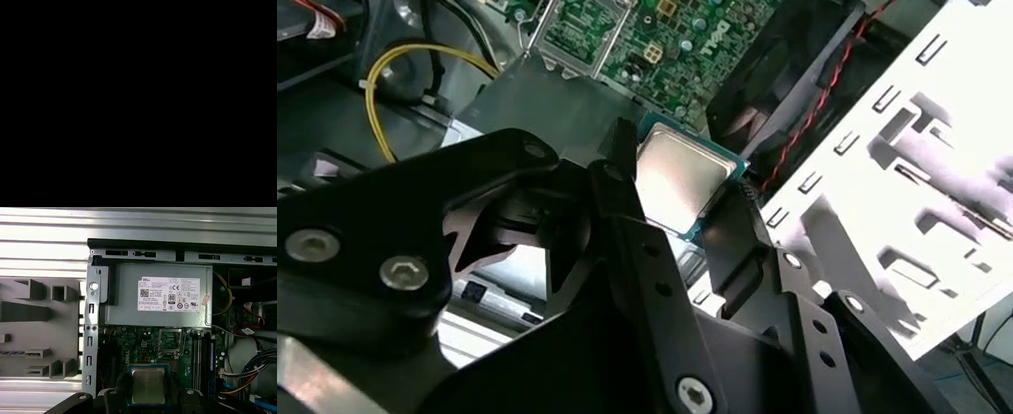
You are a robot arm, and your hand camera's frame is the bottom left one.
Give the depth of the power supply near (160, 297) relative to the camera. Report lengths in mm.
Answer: 213 mm.
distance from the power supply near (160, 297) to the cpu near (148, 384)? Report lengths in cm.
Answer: 11 cm.
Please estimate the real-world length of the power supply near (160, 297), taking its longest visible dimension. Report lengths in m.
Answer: 0.12 m.
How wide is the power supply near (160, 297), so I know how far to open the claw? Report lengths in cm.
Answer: 8 cm.
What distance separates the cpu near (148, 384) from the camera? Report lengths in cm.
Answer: 15 cm.
